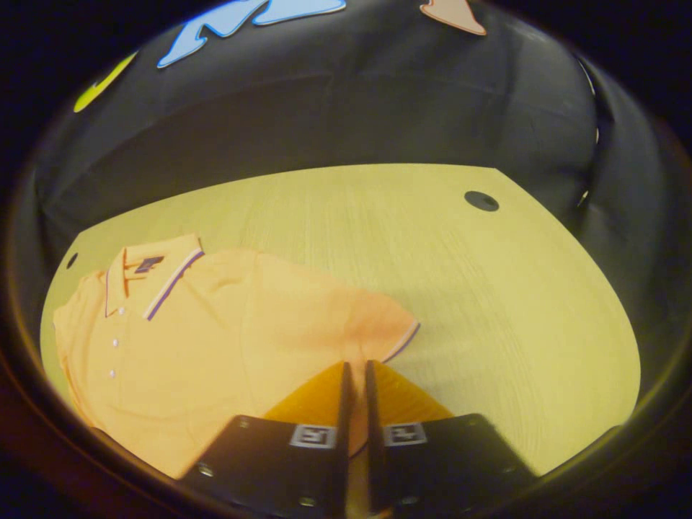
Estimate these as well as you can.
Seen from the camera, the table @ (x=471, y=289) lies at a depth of 16.6 centimeters.
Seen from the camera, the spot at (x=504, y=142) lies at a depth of 31.7 centimeters.
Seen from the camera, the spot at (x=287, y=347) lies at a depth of 14.8 centimeters.
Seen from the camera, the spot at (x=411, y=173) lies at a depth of 31.9 centimeters.
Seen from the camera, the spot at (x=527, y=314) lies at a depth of 14.1 centimeters.
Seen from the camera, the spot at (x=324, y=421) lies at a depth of 7.3 centimeters.
